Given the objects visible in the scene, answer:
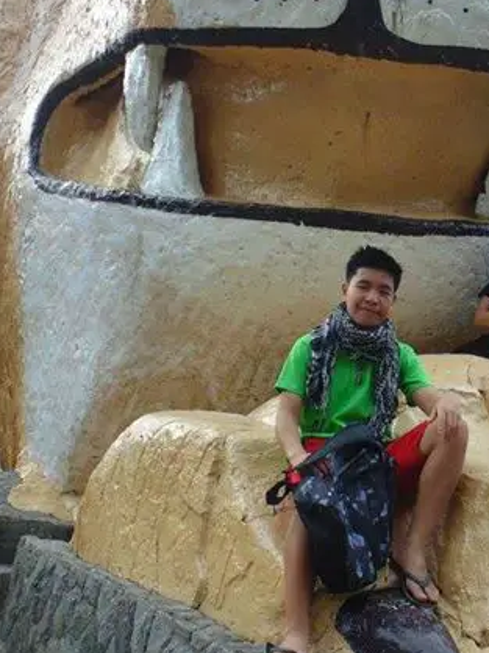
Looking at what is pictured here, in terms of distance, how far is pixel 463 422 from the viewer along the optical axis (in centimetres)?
230

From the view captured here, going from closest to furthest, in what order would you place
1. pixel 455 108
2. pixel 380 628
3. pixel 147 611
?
pixel 380 628 < pixel 147 611 < pixel 455 108

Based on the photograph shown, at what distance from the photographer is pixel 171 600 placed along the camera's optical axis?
2.55 metres

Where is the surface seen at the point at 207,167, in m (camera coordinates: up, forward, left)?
(0.44, 3.41, 0.10)

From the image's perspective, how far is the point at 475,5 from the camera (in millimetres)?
3010

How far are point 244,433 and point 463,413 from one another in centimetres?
49

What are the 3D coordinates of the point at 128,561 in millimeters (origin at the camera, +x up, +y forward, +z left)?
(-529, 2810, 257)

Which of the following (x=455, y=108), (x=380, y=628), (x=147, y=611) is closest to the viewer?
(x=380, y=628)

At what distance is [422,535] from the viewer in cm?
226

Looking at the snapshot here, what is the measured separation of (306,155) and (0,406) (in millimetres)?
1626

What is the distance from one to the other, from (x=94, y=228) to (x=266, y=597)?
1.42 m

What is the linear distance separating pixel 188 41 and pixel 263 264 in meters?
0.61

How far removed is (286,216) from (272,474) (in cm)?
95

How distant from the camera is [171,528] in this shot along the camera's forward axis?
2.63 m

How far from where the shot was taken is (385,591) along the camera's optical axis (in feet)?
7.24

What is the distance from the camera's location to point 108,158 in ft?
11.6

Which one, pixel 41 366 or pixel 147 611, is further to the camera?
pixel 41 366

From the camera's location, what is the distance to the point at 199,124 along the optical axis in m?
3.38

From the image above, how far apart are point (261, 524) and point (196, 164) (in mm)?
1270

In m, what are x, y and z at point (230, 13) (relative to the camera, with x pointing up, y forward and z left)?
(0.79, 3.08, 0.04)

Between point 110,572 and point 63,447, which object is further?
point 63,447

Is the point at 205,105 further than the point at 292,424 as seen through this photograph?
Yes

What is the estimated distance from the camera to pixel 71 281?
3.51 meters
